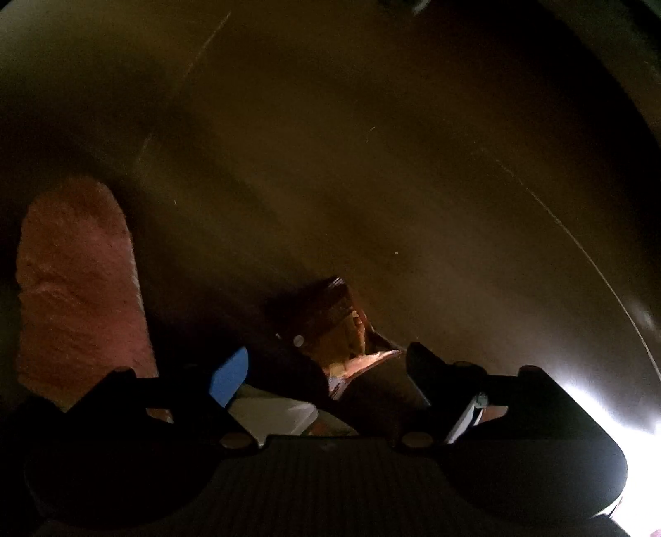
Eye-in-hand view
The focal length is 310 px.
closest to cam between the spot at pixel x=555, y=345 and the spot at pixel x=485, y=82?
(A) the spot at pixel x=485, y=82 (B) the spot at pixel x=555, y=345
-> (A) the spot at pixel x=485, y=82
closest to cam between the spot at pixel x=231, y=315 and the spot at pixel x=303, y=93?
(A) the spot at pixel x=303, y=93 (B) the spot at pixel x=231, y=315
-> (A) the spot at pixel x=303, y=93
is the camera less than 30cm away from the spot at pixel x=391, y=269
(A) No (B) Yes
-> (B) Yes
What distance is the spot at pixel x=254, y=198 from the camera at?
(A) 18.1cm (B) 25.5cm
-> (A) 18.1cm
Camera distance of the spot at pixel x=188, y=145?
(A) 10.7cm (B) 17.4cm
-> (B) 17.4cm
